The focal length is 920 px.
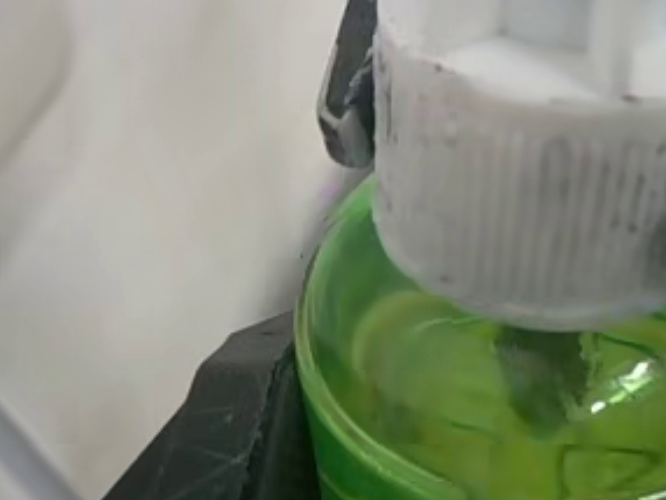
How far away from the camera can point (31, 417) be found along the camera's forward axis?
217 millimetres

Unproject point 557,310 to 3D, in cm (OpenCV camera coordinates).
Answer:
(1.5, 0.4, 6.1)

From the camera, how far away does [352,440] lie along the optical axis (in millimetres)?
73

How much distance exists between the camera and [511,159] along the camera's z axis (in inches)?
2.17

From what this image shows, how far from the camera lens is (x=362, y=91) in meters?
0.074

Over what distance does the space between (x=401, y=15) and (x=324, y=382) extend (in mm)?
31

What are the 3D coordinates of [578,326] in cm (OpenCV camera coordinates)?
(1.7, 0.5, 6.3)

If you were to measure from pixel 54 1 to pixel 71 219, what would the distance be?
78 millimetres

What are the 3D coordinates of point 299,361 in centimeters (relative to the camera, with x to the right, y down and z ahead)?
(-0.3, 0.9, 7.9)

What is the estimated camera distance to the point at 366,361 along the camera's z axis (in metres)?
0.073

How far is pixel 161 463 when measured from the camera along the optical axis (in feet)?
0.226

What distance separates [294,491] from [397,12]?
0.125 feet

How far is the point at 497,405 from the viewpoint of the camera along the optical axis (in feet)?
0.224

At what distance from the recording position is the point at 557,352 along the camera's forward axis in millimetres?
66

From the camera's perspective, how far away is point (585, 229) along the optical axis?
0.187ft

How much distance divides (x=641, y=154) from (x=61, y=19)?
119 millimetres

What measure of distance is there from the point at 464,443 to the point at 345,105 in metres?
0.028
